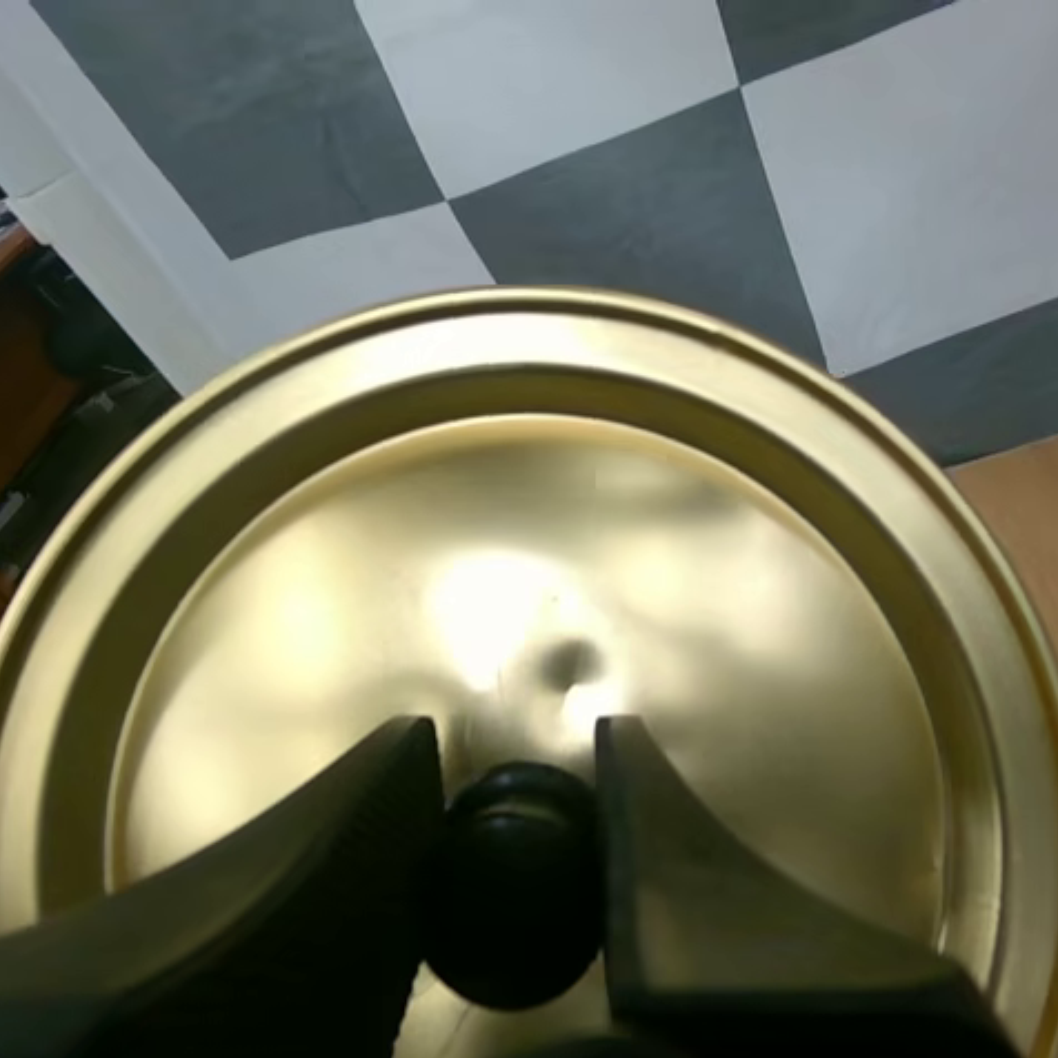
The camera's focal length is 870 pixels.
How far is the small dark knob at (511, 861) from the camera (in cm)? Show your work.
Actual size ≈ 3.1 cm
Opposite edges: (511, 763), (511, 1007)
Apparent size = 1007 - 763 = 244 px
Depth = focal length · actual size / apparent size = 870 · 3.1 / 244 = 11.1 cm
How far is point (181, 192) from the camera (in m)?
0.465
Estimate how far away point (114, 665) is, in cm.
14.6
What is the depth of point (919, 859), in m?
0.142
